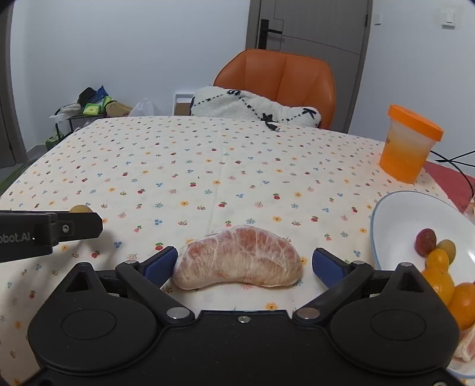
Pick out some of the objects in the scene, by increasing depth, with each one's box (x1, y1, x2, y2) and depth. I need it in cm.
1. orange plastic cup: [379, 105, 444, 183], 24.5 cm
2. white fluffy blanket: [191, 86, 321, 127], 71.4 cm
3. orange leather chair: [214, 49, 336, 129], 74.0 cm
4. gray door: [256, 0, 369, 132], 113.0 cm
5. white plastic bag: [128, 98, 162, 117], 129.1 cm

